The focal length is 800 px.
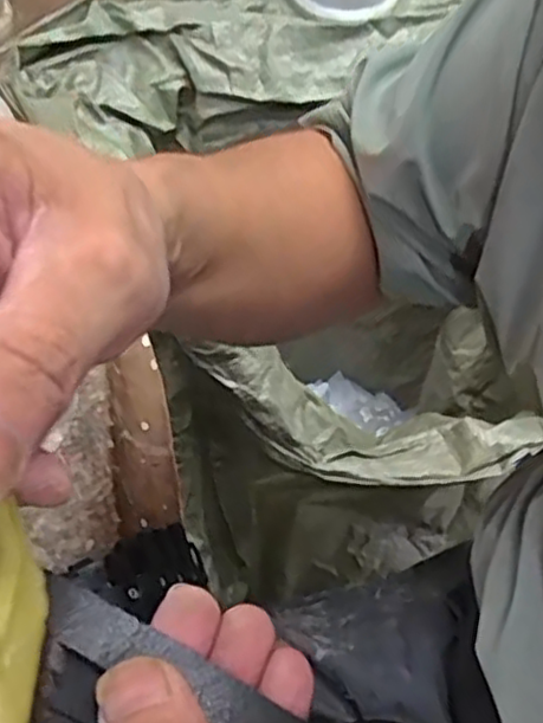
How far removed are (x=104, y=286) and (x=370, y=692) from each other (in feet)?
1.117

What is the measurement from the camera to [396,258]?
0.376 meters

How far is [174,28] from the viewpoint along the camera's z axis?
60.5cm

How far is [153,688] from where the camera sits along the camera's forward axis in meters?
0.166

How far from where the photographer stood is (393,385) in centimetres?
94.3

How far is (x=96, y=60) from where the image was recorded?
0.597m

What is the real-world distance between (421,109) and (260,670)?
236 millimetres

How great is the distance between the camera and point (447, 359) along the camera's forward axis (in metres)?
0.766

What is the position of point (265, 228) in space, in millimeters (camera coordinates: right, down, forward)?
(-3, -45, 303)

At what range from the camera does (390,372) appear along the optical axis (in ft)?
3.076

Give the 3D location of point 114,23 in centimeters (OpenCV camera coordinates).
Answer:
(-11.2, -22.9, 60.3)

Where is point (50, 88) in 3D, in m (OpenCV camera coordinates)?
(-0.154, -0.182, 0.583)

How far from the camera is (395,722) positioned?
41.8cm

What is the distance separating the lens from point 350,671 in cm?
43.9

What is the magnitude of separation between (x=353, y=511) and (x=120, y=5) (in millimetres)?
474
